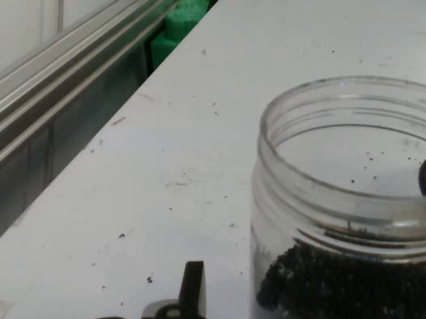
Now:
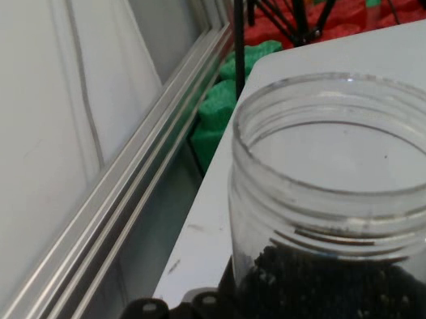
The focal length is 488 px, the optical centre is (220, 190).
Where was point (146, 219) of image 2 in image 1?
[86, 104]
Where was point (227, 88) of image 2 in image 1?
[199, 5]
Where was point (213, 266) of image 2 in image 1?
[156, 129]
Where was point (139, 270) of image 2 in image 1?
[67, 150]
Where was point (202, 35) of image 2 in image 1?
out of view
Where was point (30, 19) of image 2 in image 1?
out of view
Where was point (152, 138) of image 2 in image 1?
[117, 21]
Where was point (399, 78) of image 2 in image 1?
[359, 30]
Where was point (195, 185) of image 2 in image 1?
hidden
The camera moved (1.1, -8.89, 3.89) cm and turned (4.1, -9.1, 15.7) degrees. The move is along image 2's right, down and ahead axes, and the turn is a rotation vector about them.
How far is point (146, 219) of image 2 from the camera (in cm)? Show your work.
Same point in image 1: (86, 104)
Lens distortion: small
Corrected for the turn = (86, 104) rotated by (-4.1, 9.1, -15.7) degrees = (154, 169)
Parallax in y = 169 - 219 = -50 px
Pixels from centre = 169 - 190 = -21 px
Depth = (focal length · move down - pixels from centre · move ahead) / parallax = (488 · (-8.89) - (-21) · 3.89) / (-50) = (-4338.32 - (-81.69)) / (-50) = -4256.63 / (-50) = 85.1 cm
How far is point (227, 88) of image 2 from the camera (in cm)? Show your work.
Same point in image 1: (199, 5)
Lens distortion: small
Corrected for the turn = (199, 5) rotated by (-4.1, 9.1, -15.7) degrees = (232, 46)
Parallax in y = 46 - 88 = -42 px
Pixels from centre = 46 - 190 = -144 px
Depth = (focal length · move down - pixels from centre · move ahead) / parallax = (488 · (-8.89) - (-144) · 3.89) / (-42) = (-4338.32 - (-560.16)) / (-42) = -3778.16 / (-42) = 90.0 cm
